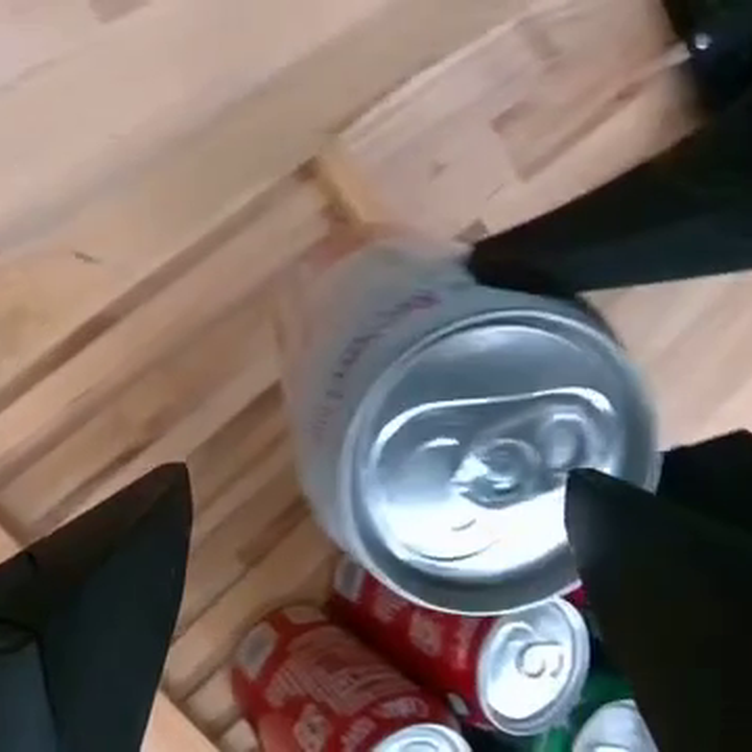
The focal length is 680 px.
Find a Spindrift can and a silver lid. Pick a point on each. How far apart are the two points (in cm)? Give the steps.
Spindrift can: pixel (466, 393), depth ≈ 11.0 cm
Silver lid: pixel (535, 648), depth ≈ 25.4 cm
Gap across the image ≈ 11.4 cm
Depth gap = 25.4 − 11.0 = 14.4 cm
Total distance = √(gap across the image² + depth gap²) = √(11.4² + 14.4²) = 18.4 cm
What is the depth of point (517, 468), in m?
0.114
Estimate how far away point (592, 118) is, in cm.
43.5
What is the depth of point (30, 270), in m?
0.145
